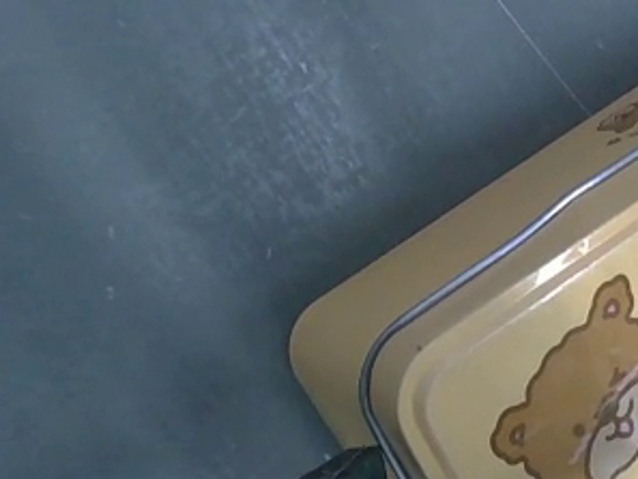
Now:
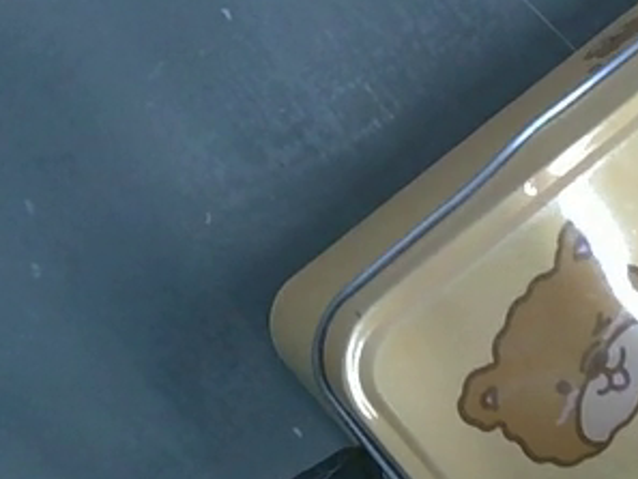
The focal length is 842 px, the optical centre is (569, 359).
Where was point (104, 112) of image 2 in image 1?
[186, 148]
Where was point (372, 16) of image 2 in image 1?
[427, 78]
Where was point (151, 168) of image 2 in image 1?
[223, 203]
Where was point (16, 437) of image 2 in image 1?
[73, 450]
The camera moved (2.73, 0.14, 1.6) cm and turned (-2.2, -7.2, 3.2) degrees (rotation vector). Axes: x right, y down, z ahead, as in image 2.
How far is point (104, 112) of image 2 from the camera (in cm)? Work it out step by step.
Same point in image 1: (186, 148)
Lens distortion: small
With the camera's turn undone = (186, 148) rotated by (2.2, 7.2, -3.2) degrees = (293, 142)
Parallax in x = 293 - 104 = 189 px
Pixels from centre = 293 - 569 = -276 px
Depth = (focal length * move right - pixels from centre * move ahead) / parallax = (842 * 2.73 - (-276) * 1.6) / 189 = (2298.66 - (-441.6)) / 189 = 2740.26 / 189 = 14.5 cm
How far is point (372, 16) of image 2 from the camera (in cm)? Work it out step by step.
Same point in image 1: (427, 78)
Lens distortion: small
With the camera's turn undone = (427, 78) rotated by (2.2, 7.2, -3.2) degrees = (517, 51)
Parallax in x = 517 - 372 = 145 px
Pixels from centre = 517 - 569 = -52 px
Depth = (focal length * move right - pixels from centre * move ahead) / parallax = (842 * 2.73 - (-52) * 1.6) / 145 = (2298.66 - (-83.2)) / 145 = 2381.86 / 145 = 16.4 cm
